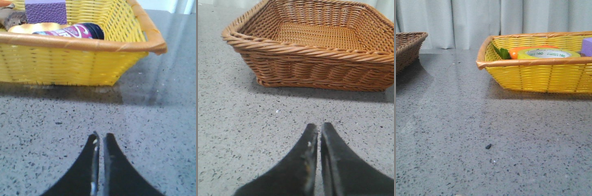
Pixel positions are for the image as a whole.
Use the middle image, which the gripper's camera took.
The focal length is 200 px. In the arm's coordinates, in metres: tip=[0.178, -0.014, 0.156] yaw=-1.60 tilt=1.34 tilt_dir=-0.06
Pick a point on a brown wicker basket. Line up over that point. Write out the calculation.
Brown wicker basket: pixel (327, 71)
Going straight down, the gripper lands at: (307, 195)
Error right in the picture ≈ 0.014 m
Error up in the picture ≈ 0.129 m
Picture right, in the arm's axes = (cos(yaw), sin(yaw)) = (cos(-1.60), sin(-1.60)) = (-0.029, -1.000)
Picture up, in the arm's axes = (-sin(yaw), cos(yaw)) = (1.000, -0.029)
Move = error right * picture right + error up * picture up = 0.014 * (-0.029, -1.000) + 0.129 * (1.000, -0.029) = (0.129, -0.018) m
Target = tip + move = (0.178, -0.014) + (0.129, -0.018) = (0.307, -0.032) m
Distance to move = sqrt(0.129^2 + (-0.018)^2) = 0.130 m
Lined up to begin with (within 0.02 m)? 0.130 >= 0.02, so no
